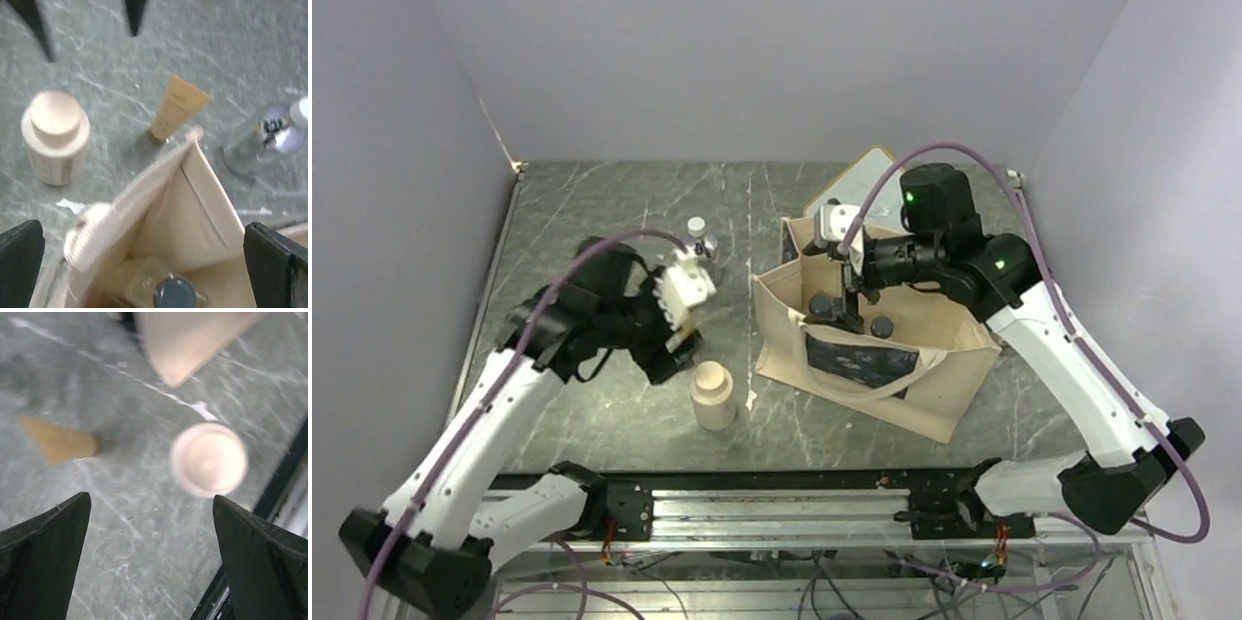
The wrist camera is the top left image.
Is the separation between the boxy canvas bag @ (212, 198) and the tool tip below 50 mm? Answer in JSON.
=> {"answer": false}
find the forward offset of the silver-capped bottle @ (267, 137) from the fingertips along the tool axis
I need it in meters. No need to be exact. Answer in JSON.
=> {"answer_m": 0.24}
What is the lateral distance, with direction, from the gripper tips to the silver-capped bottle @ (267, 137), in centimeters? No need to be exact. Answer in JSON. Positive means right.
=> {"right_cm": 14}
